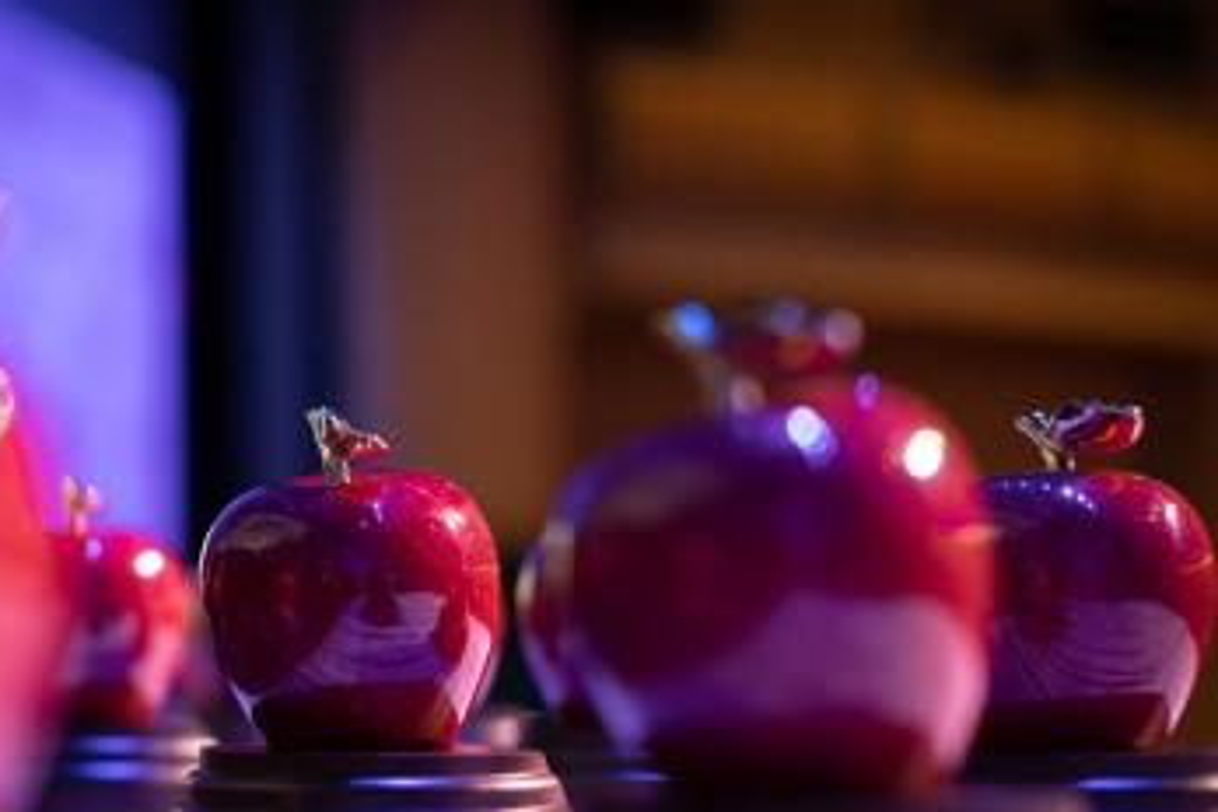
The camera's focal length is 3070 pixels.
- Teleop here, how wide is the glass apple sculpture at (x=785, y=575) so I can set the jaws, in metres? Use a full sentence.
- The span of the glass apple sculpture at (x=785, y=575) from edge to edge is 0.083 m.
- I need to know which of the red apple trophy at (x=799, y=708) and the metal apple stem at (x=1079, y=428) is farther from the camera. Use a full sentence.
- Depth comparison of the red apple trophy at (x=799, y=708) and the metal apple stem at (x=1079, y=428): the farther is the metal apple stem.
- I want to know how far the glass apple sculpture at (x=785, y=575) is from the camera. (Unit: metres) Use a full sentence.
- The distance from the camera to the glass apple sculpture at (x=785, y=575) is 0.590 m.
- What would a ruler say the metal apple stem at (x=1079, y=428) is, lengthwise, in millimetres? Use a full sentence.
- The span of the metal apple stem at (x=1079, y=428) along its longest direction is 30 mm.
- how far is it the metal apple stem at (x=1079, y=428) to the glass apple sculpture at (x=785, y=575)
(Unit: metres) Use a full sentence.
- The actual distance between the metal apple stem at (x=1079, y=428) and the glass apple sculpture at (x=785, y=575) is close to 0.203 m.
